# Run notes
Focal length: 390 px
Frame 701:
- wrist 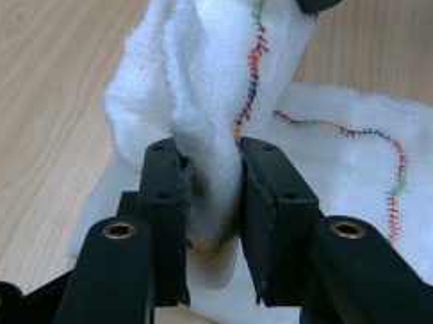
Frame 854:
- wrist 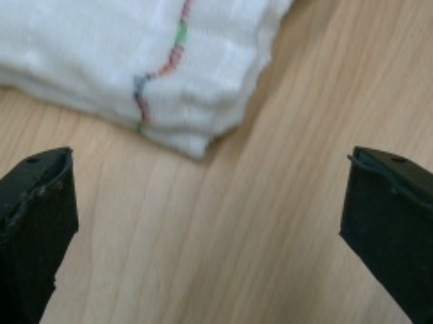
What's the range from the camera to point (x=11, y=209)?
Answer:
0.069 m
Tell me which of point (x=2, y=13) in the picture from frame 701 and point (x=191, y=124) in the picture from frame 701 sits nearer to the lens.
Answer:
Point (x=191, y=124) in the picture from frame 701
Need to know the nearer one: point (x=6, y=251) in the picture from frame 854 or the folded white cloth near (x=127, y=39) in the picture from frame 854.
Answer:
Point (x=6, y=251) in the picture from frame 854
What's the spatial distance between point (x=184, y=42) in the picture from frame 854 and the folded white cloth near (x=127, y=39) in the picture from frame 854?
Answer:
0.023 m
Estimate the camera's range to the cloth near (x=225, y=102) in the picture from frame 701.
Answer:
0.100 m
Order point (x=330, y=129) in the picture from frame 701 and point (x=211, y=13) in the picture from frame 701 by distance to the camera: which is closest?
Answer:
Point (x=211, y=13) in the picture from frame 701
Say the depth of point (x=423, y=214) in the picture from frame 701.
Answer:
0.186 m
